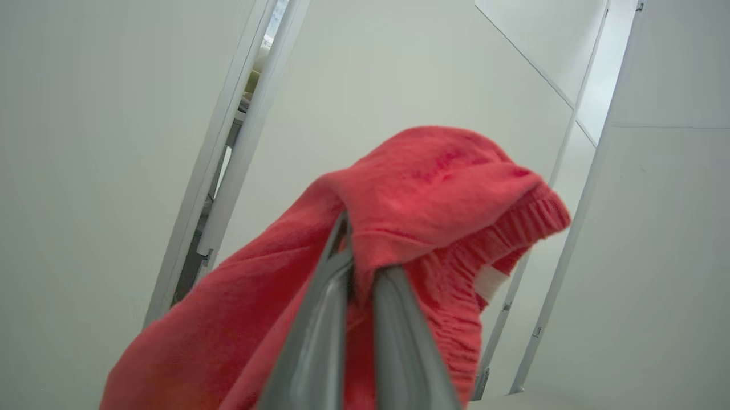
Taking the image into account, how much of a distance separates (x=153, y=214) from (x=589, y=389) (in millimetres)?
1124

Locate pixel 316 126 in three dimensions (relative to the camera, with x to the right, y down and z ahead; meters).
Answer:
(-0.091, -0.151, 0.552)

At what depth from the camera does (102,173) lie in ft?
1.28

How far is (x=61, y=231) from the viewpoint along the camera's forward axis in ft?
1.24

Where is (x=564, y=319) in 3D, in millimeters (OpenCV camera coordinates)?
(619, 359, 830)

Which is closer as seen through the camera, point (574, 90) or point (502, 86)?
point (502, 86)

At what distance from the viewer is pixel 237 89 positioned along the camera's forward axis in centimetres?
46.6

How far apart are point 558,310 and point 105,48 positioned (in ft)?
3.97

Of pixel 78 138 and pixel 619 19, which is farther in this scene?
pixel 619 19

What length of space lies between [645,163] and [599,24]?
2.098 feet

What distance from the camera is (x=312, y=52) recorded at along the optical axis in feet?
1.69

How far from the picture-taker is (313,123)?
0.55m

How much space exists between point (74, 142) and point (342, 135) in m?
0.42

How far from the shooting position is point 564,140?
1073 mm

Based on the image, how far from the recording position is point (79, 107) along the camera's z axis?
36.1cm

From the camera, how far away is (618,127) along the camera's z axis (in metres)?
0.84

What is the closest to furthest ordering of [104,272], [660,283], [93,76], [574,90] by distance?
[93,76] → [104,272] → [660,283] → [574,90]
